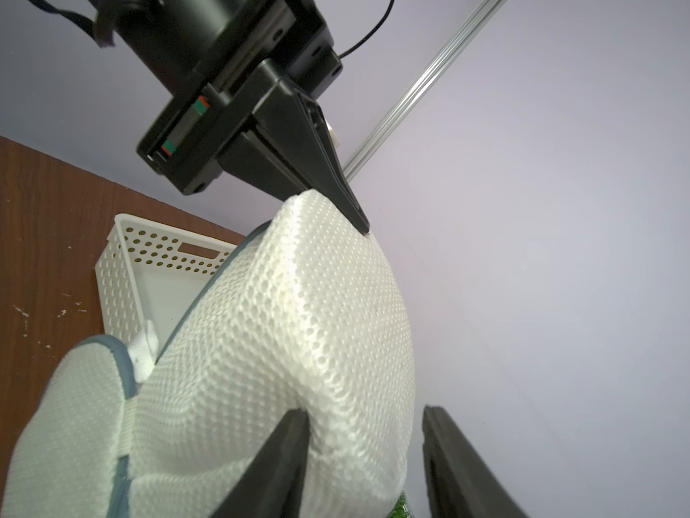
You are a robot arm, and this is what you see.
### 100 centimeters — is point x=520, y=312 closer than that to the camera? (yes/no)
Yes.

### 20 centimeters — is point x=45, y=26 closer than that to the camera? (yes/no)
No.

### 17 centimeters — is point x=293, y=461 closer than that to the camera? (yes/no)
Yes.

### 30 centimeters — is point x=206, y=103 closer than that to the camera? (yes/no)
Yes.

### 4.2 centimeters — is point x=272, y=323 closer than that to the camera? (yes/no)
No.

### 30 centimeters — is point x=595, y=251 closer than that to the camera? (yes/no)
No.

